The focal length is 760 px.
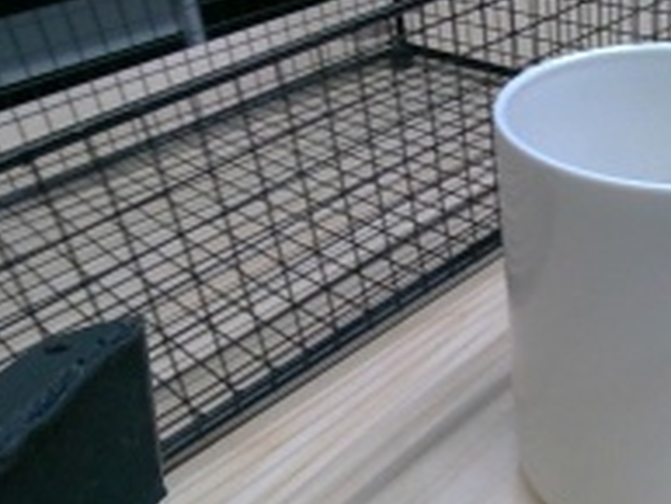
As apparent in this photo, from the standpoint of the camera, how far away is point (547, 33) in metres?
0.504

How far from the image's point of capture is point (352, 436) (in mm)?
219

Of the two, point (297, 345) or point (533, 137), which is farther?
point (297, 345)

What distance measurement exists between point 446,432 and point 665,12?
400mm

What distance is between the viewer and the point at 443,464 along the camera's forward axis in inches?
8.00

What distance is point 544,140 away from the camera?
0.171 meters

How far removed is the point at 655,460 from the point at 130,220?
0.260 metres

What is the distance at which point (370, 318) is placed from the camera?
0.833 feet

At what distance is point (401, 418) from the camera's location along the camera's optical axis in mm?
221

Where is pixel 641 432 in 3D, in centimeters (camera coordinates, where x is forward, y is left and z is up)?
(14.5, -6.2, -3.7)

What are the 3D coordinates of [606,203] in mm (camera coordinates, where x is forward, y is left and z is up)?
(121, -45, 8)

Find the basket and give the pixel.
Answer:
(210, 175)

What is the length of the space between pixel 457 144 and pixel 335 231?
94 millimetres

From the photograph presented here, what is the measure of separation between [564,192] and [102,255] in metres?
0.240

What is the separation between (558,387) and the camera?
153mm

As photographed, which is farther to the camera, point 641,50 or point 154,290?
point 154,290

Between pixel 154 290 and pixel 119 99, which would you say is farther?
pixel 119 99

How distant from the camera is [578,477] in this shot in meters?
0.163
